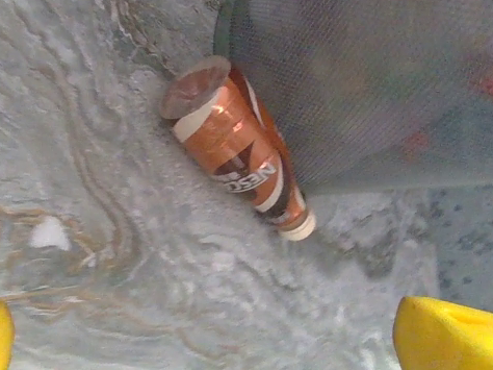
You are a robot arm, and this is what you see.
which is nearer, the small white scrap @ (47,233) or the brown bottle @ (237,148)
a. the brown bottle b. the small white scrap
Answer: b. the small white scrap
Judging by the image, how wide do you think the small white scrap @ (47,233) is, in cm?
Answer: 1.9 cm.
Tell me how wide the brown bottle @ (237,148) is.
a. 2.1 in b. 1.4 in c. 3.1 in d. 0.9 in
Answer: a. 2.1 in
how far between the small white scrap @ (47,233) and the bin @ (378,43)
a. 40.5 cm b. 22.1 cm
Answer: b. 22.1 cm
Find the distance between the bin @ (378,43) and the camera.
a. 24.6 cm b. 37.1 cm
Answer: a. 24.6 cm
